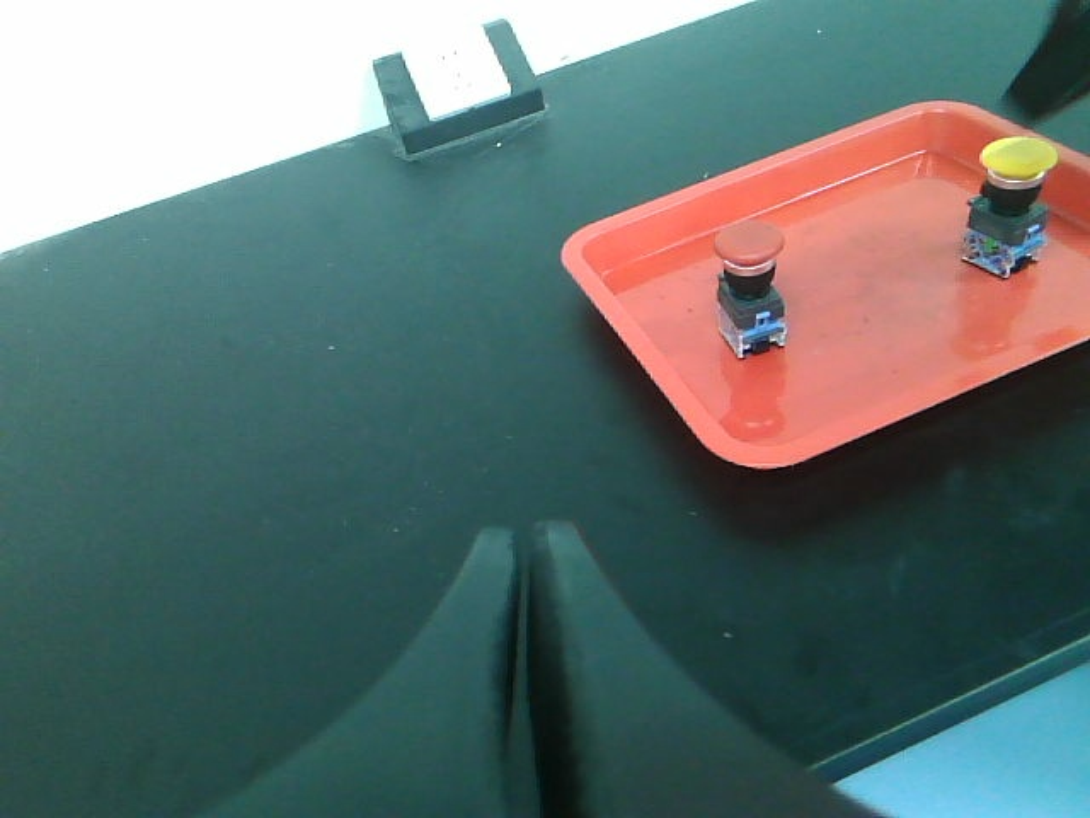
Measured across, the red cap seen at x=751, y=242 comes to 0.037 m.
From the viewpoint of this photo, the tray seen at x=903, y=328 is 0.502 m away.
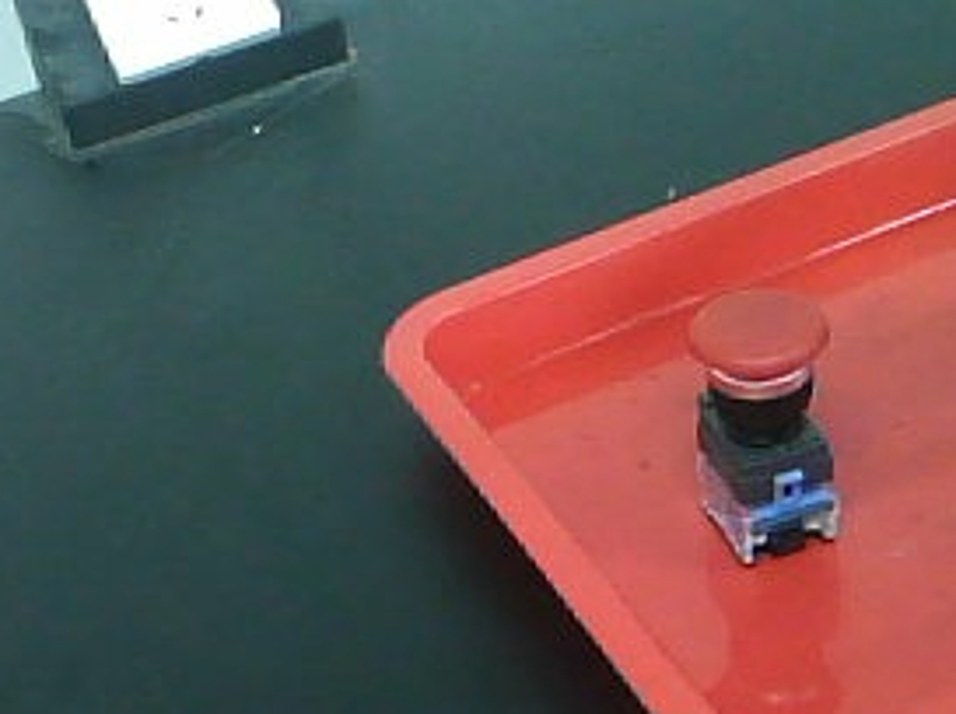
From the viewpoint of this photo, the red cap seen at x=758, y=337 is 0.479 m away.
